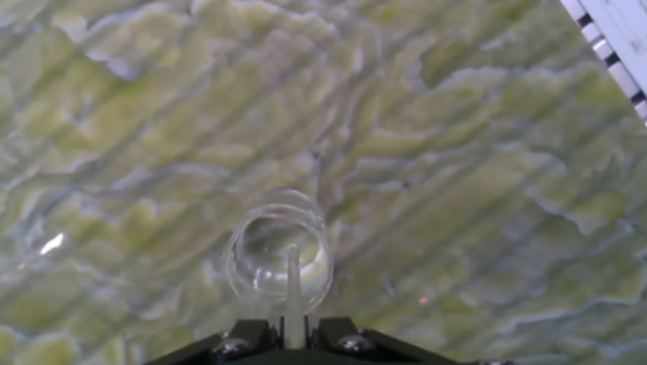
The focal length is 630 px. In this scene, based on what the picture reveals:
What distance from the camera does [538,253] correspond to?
1.817 feet

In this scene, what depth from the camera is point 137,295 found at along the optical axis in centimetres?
55.3

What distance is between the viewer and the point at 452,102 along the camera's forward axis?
0.525m

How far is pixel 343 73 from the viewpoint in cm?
51.7

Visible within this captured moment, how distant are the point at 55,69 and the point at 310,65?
0.689 ft

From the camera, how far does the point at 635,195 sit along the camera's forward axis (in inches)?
21.46

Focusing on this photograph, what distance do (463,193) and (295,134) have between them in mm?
151

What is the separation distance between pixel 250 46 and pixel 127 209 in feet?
0.569

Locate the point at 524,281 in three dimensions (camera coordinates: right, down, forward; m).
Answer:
(0.174, 0.086, 0.559)

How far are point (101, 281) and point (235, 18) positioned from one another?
254 millimetres

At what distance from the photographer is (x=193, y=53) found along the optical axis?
0.511 m

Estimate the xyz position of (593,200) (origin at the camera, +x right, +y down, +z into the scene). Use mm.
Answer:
(228, 15, 545)

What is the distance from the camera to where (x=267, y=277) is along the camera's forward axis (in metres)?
0.533

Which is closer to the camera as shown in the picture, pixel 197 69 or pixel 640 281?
pixel 197 69

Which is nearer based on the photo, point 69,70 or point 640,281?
point 69,70

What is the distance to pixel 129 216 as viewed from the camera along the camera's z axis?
53.8cm

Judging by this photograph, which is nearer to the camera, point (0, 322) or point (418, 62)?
point (418, 62)

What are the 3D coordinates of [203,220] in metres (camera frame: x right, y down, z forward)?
(-0.103, 0.032, 0.541)

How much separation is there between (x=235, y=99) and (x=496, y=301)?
0.285 metres

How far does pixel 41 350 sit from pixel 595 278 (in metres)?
0.489

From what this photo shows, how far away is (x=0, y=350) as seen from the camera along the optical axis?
561 millimetres
